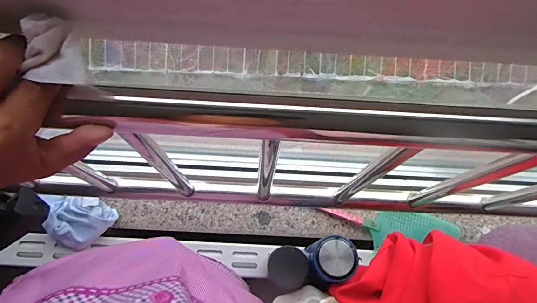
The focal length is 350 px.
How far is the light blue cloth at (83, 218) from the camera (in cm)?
66.6
